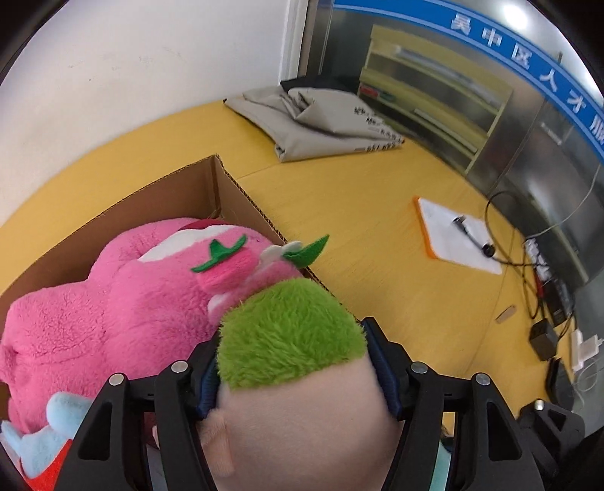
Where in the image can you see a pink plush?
(113, 295)

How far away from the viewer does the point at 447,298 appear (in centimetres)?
24.6

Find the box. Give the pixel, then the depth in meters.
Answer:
(227, 178), 0.184 meters

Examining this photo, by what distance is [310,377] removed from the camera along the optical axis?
0.229ft

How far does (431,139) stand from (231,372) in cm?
66.3

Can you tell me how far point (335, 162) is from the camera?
0.370 m

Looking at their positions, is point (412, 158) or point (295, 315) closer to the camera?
point (295, 315)

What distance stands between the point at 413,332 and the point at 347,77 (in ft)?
2.419

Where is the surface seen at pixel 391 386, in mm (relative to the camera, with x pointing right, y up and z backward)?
(31, -42, -66)

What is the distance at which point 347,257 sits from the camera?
26.0 centimetres

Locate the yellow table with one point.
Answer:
[378, 234]

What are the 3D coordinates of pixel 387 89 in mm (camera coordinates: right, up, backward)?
(249, 483, -492)

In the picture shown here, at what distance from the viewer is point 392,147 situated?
45.3 centimetres

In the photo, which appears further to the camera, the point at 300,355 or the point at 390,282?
the point at 390,282

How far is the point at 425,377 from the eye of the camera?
0.064 m

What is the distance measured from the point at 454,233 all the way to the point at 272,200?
279 millimetres

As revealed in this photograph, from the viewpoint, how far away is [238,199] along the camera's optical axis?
0.182 meters

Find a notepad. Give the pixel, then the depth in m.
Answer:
(457,234), 0.302 m

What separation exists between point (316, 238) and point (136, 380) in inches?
9.14

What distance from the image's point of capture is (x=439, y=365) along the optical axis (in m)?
0.197

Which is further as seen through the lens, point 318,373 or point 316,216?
point 316,216

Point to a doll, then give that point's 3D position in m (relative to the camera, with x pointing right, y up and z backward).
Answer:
(295, 378), at (-0.001, -0.038, -0.069)
